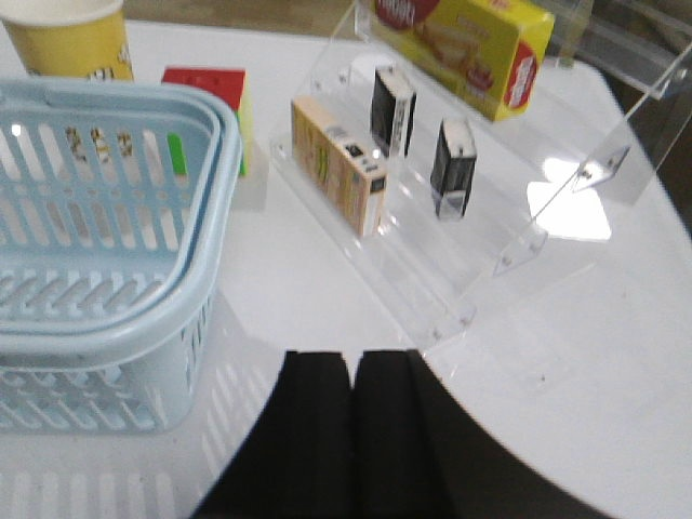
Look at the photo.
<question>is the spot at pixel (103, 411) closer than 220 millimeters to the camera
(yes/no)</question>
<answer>No.</answer>
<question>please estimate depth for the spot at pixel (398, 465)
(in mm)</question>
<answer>79 millimeters.</answer>
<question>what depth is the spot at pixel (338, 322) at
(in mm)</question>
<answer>484 millimeters.</answer>
